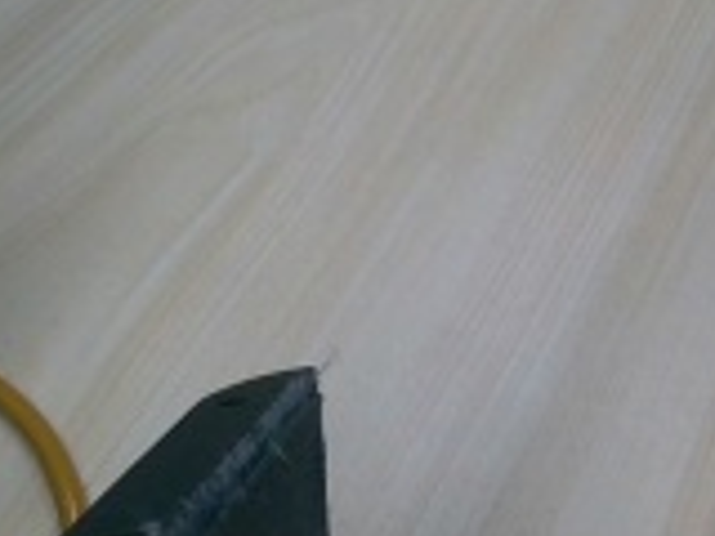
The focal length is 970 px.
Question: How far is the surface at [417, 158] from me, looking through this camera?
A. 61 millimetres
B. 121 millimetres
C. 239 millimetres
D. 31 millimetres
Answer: C

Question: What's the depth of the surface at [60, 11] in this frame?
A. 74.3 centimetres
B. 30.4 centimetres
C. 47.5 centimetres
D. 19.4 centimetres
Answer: B

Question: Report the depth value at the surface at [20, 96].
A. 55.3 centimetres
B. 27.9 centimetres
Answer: B

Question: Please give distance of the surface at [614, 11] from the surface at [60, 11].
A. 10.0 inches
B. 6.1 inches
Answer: B

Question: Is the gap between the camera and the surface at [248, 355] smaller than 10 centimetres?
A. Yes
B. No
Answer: B

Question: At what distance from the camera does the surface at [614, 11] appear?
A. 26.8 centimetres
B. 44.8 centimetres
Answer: A

